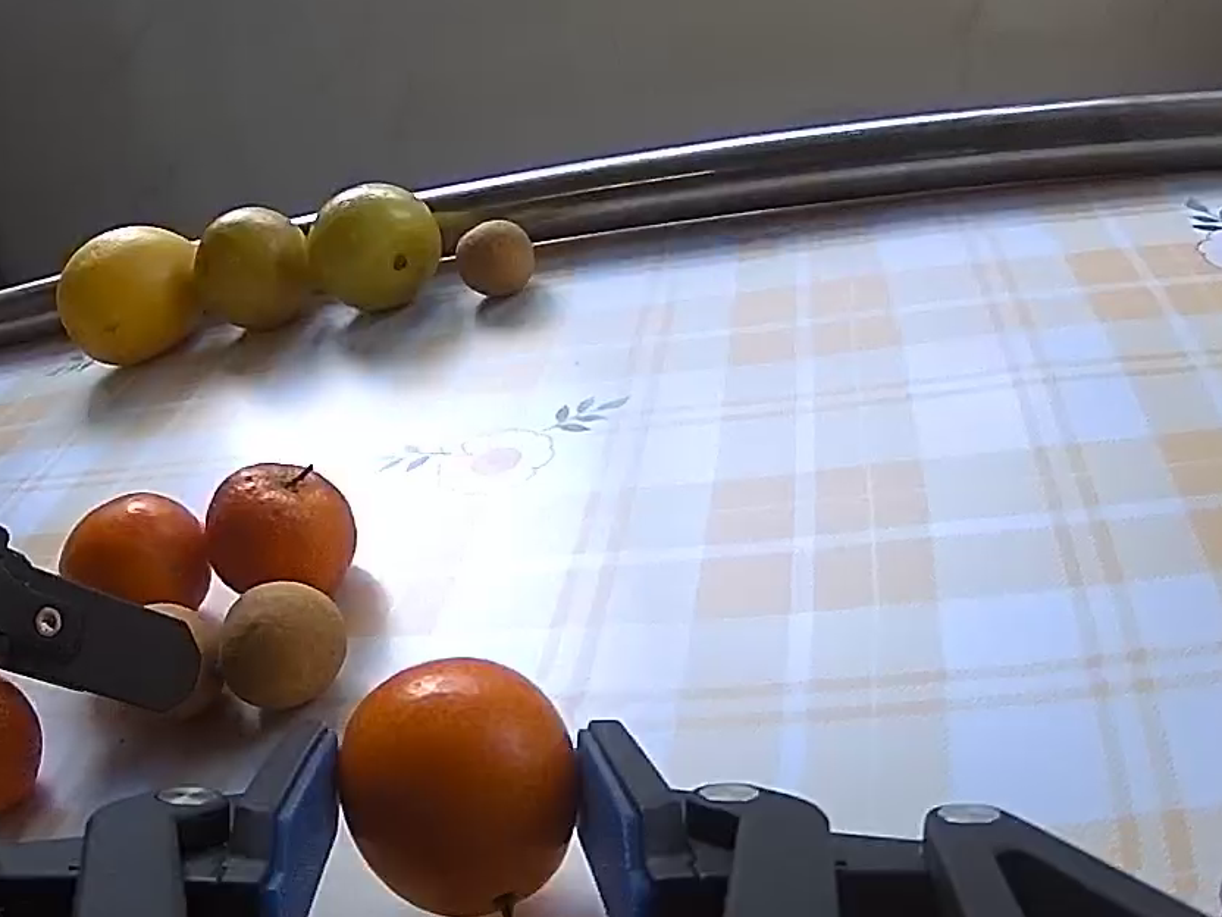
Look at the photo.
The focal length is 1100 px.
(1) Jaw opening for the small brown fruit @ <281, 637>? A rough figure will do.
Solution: 26 mm.
